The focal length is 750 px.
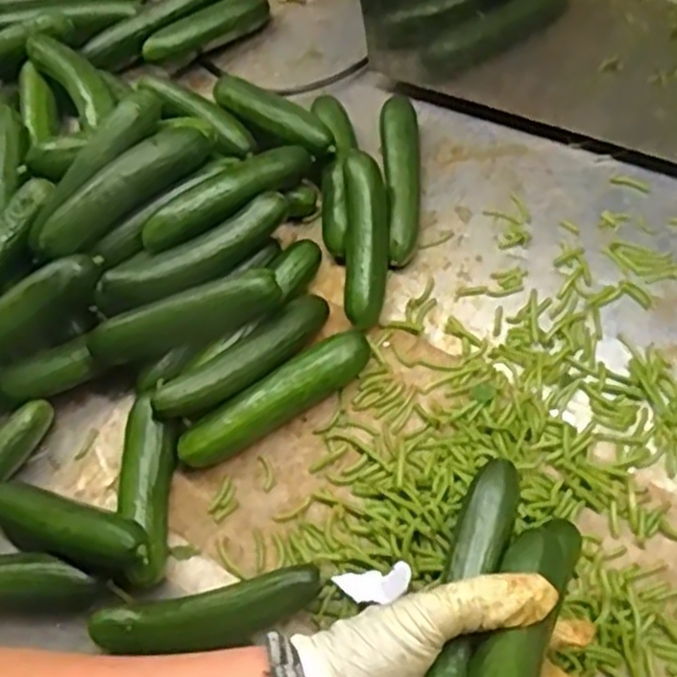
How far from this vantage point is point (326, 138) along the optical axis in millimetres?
559

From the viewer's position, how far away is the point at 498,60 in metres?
0.607

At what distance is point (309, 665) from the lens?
0.300 metres

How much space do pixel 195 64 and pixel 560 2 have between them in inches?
12.54

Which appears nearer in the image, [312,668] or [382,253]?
[312,668]

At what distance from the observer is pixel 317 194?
0.573 metres

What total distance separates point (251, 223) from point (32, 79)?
0.280 meters

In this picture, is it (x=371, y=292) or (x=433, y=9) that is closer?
(x=371, y=292)

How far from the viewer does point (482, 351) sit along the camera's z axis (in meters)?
0.501

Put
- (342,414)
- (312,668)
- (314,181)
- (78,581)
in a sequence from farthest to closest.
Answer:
1. (314,181)
2. (342,414)
3. (78,581)
4. (312,668)

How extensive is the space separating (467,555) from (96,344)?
0.936 ft

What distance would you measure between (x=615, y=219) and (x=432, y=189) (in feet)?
0.447

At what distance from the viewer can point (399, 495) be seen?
454 millimetres

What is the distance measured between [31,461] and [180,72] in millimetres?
363

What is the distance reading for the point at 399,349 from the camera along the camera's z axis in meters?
0.514

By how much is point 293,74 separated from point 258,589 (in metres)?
0.441

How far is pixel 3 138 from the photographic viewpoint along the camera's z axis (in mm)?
601

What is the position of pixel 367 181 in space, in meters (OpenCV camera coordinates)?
(0.020, -0.108, 0.519)

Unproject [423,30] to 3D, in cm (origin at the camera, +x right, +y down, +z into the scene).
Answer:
(7.0, -25.1, 61.9)

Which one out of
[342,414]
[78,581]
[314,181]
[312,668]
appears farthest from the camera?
[314,181]

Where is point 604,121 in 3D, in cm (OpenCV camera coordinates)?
(20.4, -16.6, 57.0)

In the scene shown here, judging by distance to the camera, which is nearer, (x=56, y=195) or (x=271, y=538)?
(x=271, y=538)

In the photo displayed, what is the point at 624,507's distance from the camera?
0.434 m
